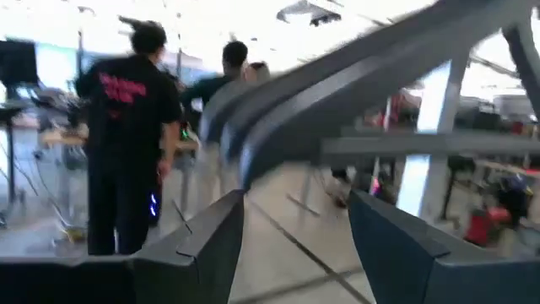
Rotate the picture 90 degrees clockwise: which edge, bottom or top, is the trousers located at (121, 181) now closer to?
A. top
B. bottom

A. top

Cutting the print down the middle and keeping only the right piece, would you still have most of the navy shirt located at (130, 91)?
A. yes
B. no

B. no

